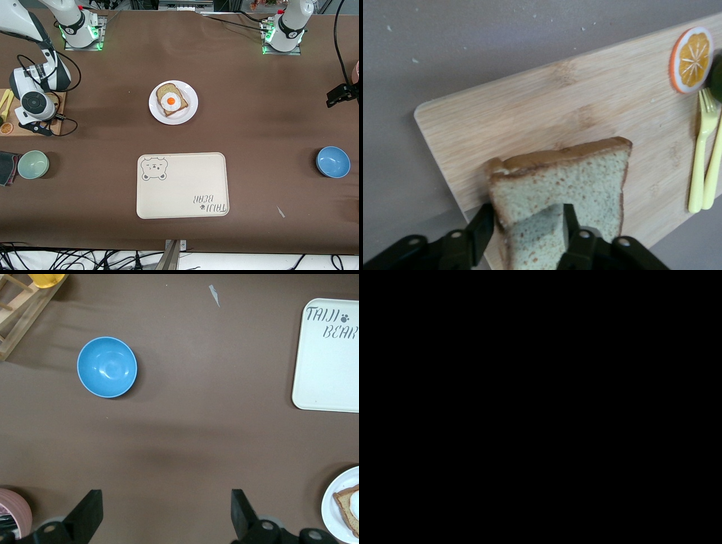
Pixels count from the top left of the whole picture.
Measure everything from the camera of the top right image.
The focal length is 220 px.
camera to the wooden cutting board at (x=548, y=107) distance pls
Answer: 6.1 in
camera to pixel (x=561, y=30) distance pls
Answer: 6.2 in
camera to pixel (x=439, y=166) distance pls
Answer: 5.3 in
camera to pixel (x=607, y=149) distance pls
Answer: 6.5 in
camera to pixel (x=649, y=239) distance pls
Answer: 10.1 in
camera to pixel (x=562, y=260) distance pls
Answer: 3.5 in
